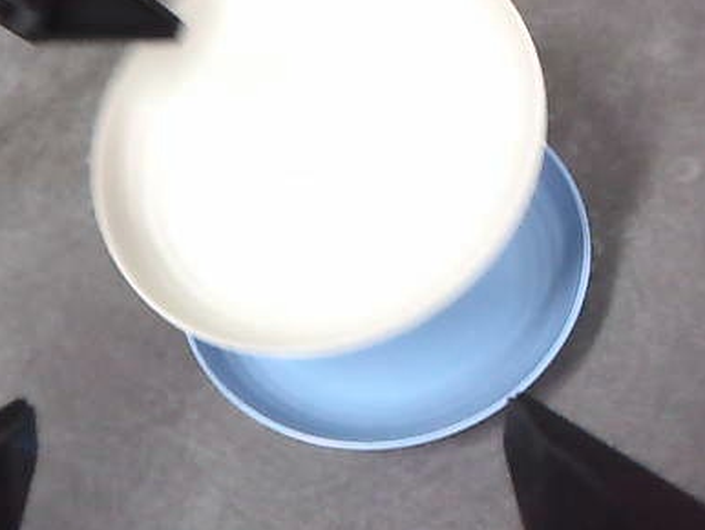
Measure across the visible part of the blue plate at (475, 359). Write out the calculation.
True size ≈ 16.8 cm
Edge pixels: (258, 420), (590, 247)
Size in the image = sqrt((590 - 258)^2 + (420 - 247)^2) = 374 px
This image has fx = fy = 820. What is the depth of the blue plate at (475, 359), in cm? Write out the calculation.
Depth = focal length * true size / size in the image = 820 * 16.8 / 374 = 36.8 cm
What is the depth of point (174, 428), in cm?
40.6
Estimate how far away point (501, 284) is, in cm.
39.3
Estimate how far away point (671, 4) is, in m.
0.463
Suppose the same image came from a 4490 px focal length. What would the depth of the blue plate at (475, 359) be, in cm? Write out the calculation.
Depth = focal length * true size / size in the image = 4490 * 16.8 / 374 = 201.7 cm
